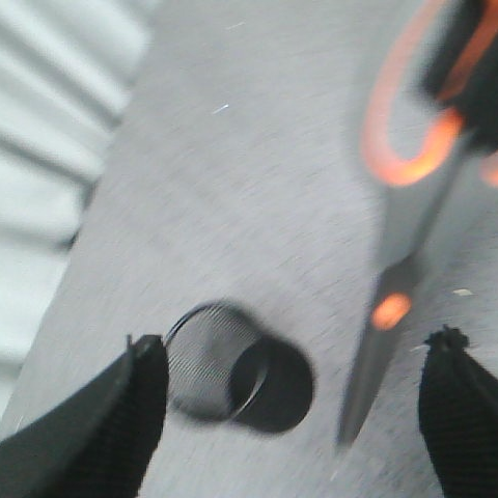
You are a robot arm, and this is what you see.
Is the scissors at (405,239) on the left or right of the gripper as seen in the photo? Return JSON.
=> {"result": "right"}
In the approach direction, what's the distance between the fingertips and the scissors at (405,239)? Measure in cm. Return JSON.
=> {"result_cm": 8.7}
